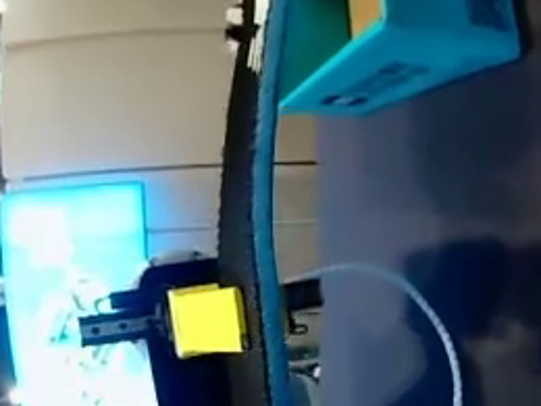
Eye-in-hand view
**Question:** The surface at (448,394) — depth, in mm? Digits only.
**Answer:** 447

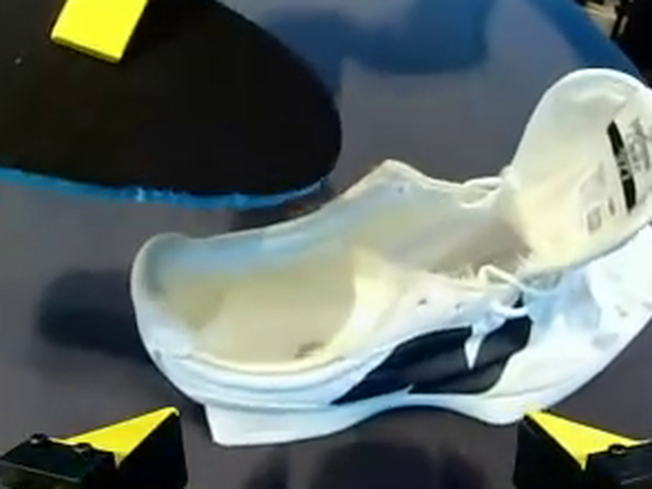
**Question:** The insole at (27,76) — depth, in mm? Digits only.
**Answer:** 91

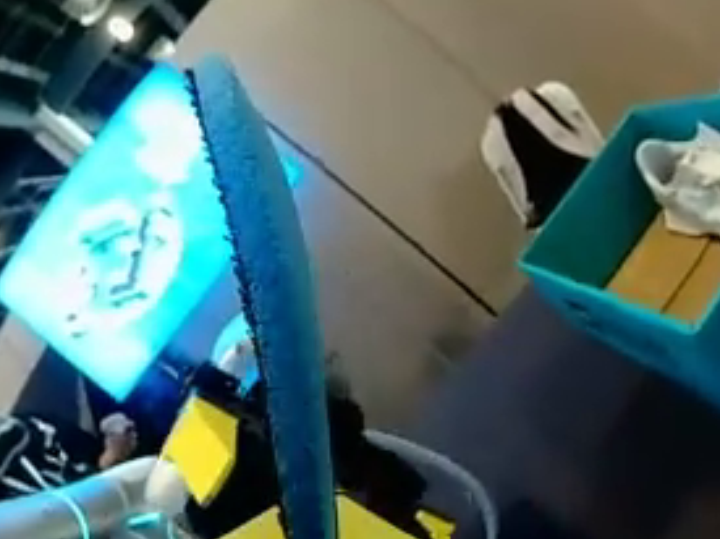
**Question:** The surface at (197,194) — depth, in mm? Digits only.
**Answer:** 1801

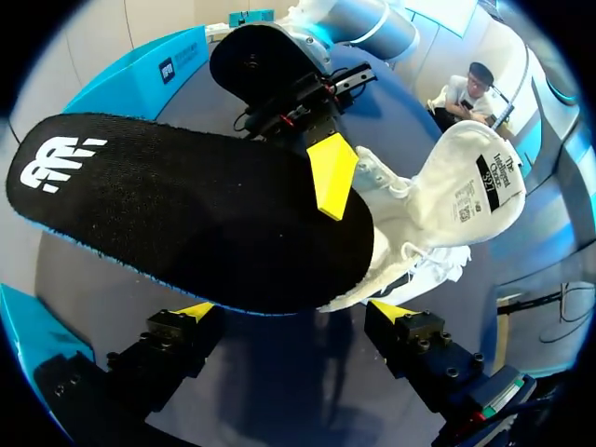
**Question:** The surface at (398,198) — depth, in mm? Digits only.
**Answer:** 131

